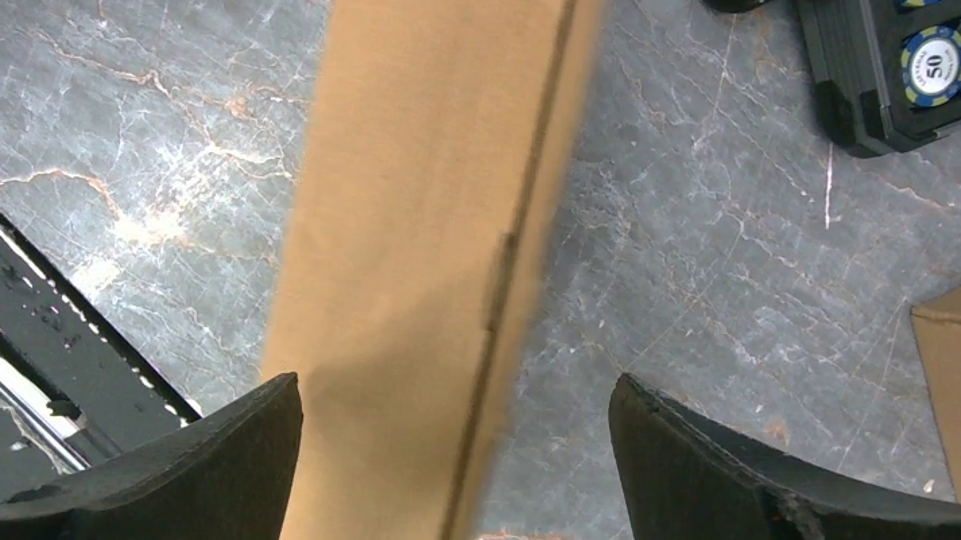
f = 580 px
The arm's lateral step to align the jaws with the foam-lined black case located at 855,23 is 8 inches right.
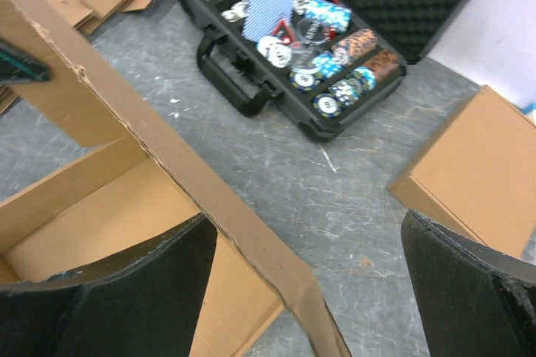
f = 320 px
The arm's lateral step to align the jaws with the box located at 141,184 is 8 inches left.
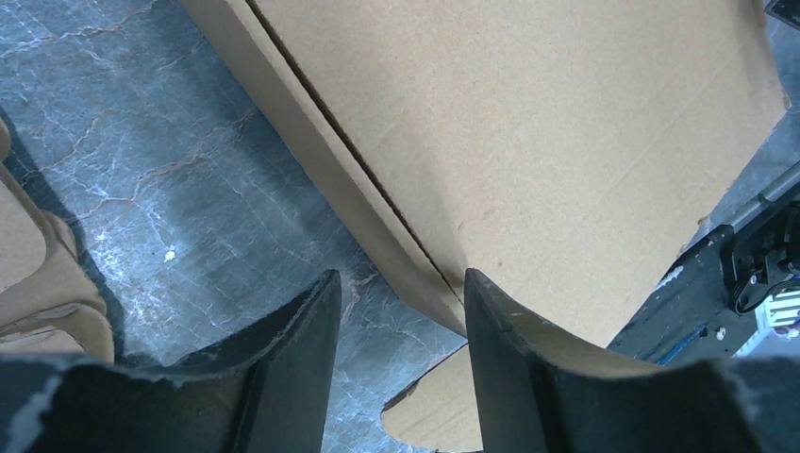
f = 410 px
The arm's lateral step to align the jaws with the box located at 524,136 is 2 inches right.
